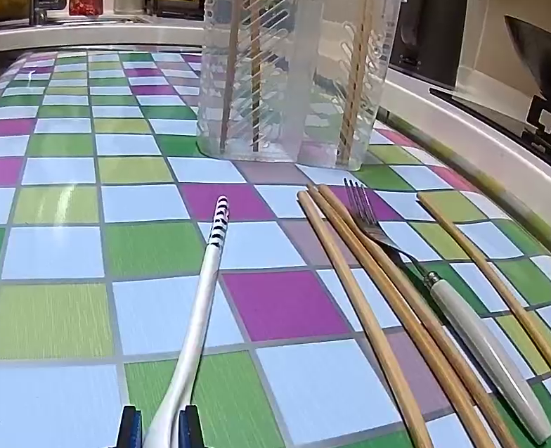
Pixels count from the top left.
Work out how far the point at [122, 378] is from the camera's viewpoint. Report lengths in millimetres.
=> Close to 136 mm.
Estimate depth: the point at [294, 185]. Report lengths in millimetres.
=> The camera is 313 mm from the point at [294, 185].
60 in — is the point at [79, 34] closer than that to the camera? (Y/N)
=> Y.
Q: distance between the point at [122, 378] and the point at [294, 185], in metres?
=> It's about 0.206 m.
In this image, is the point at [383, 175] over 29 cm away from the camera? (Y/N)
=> Y.
